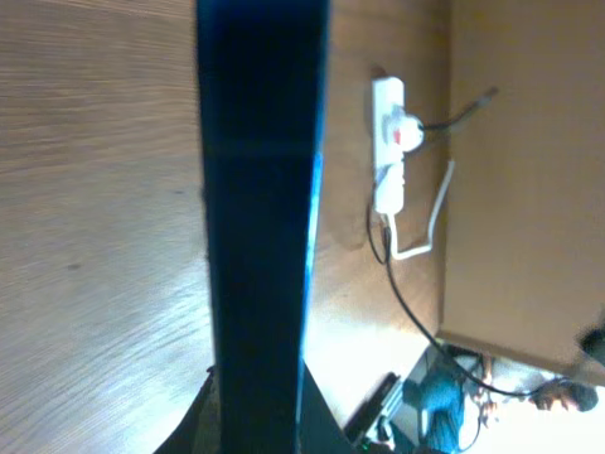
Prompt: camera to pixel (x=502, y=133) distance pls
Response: 36.3 in

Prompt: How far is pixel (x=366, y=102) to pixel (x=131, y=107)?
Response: 15.7 in

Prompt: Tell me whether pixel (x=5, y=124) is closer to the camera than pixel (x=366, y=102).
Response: yes

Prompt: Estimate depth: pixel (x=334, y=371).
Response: 24.0 in

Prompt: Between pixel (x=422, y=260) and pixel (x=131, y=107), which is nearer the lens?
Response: pixel (x=131, y=107)

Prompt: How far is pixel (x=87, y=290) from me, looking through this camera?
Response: 11.0 in

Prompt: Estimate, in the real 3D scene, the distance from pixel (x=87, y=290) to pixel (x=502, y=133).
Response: 35.5 in

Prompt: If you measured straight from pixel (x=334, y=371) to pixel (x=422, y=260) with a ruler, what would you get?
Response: 15.4 in

